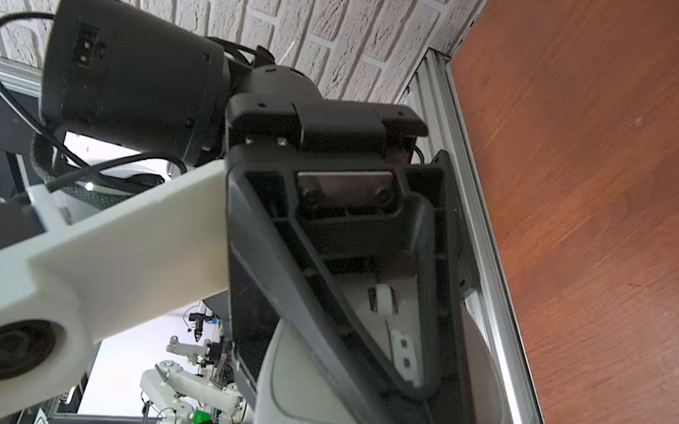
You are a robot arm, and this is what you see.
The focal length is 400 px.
**Which one is farther, camera-wise: pixel (549, 405) or pixel (335, 90)?
Options: pixel (549, 405) | pixel (335, 90)**
pixel (335, 90)

**Which one is farther, camera-wise: pixel (561, 371) or pixel (474, 97)?
Options: pixel (561, 371) | pixel (474, 97)**
pixel (474, 97)

**Which one is farther, camera-wise: pixel (432, 34) or pixel (589, 412)?
Options: pixel (432, 34) | pixel (589, 412)**
pixel (432, 34)

**What distance separates pixel (592, 415) from the camera?
Options: 51 cm | 26 cm**
26 cm

